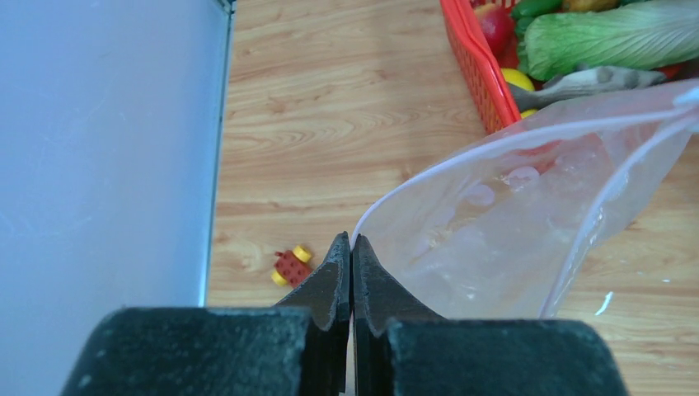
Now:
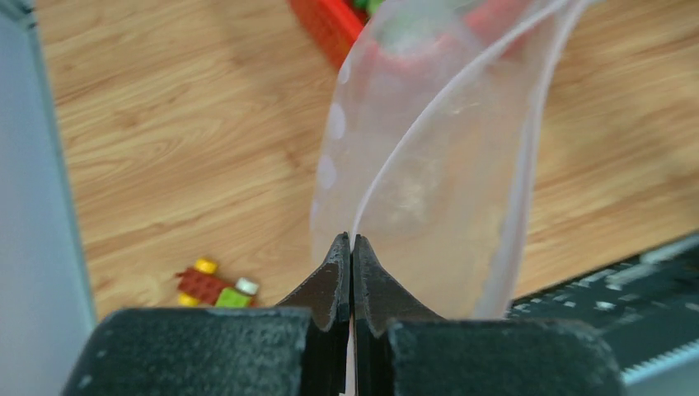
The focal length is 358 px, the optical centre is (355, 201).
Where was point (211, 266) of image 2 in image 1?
[306, 255]
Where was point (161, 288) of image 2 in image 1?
[263, 259]
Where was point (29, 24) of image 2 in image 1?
[230, 11]
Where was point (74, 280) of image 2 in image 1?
[203, 227]
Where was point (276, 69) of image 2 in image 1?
[416, 90]
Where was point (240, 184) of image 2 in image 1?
[352, 189]
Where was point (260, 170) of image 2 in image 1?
[373, 182]
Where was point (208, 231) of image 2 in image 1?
[312, 223]
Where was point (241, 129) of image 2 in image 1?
[368, 138]
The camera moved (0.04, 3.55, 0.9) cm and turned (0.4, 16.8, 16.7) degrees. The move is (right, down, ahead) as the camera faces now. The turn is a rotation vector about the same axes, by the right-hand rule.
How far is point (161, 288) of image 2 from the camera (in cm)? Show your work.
Same point in image 1: (263, 259)
Lens distortion: small
Without the rotation = (263, 259) rotated by (-0.4, -16.8, -16.7) degrees = (165, 312)
Parallax in y = 312 - 288 = 24 px
Pixels from centre = 312 - 201 = 111 px
Depth = (focal length * move down - pixels from centre * move ahead) / parallax = (358 * 3.55 - 111 * 0.9) / 24 = (1270.9 - 99.9) / 24 = 1171 / 24 = 48.8 cm
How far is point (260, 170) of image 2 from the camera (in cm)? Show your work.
Same point in image 1: (373, 182)
Lens distortion: small
Without the rotation = (373, 182) rotated by (-0.4, -16.8, -16.7) degrees = (262, 195)
Parallax in y = 195 - 170 = 25 px
Pixels from centre = 195 - 201 = -6 px
Depth = (focal length * move down - pixels from centre * move ahead) / parallax = (358 * 3.55 - (-6) * 0.9) / 25 = (1270.9 - (-5.4)) / 25 = 1276.3 / 25 = 51.1 cm
